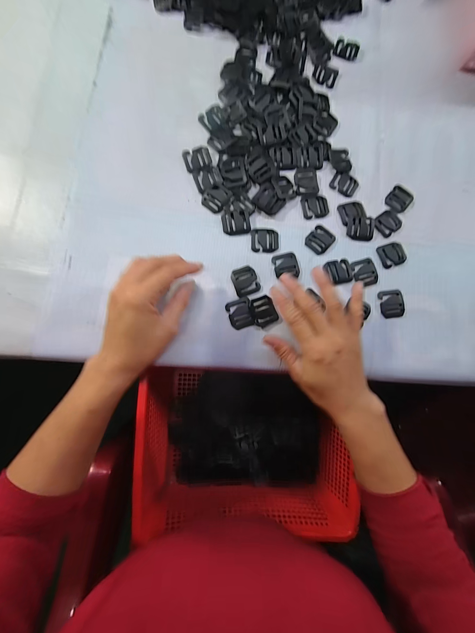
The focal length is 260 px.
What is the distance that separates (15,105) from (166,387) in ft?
1.44

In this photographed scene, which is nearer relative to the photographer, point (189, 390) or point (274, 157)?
point (274, 157)

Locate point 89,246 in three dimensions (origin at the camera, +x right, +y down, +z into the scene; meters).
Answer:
(-0.182, -0.086, 0.318)

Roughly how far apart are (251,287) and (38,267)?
10.09 inches

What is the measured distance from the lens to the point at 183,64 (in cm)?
36.5

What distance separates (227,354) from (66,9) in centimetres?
53.2

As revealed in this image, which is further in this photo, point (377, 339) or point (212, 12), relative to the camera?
point (212, 12)

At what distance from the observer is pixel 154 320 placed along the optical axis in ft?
0.79

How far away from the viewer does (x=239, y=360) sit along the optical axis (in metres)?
0.31

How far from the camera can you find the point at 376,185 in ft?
1.15

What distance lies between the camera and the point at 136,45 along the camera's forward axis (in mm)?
366

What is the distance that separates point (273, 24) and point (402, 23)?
19.8cm

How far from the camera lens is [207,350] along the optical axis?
307mm

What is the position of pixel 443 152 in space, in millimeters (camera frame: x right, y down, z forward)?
(291, -231, 367)

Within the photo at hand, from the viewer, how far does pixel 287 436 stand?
0.42m

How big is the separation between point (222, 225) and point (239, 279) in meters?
0.07

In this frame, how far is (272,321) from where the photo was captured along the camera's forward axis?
31.5 cm

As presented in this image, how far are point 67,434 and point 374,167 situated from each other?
0.48m

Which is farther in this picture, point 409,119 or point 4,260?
point 409,119

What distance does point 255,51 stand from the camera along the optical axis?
369 mm

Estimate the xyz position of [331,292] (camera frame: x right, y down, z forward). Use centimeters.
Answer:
(9.9, -2.5, 27.3)
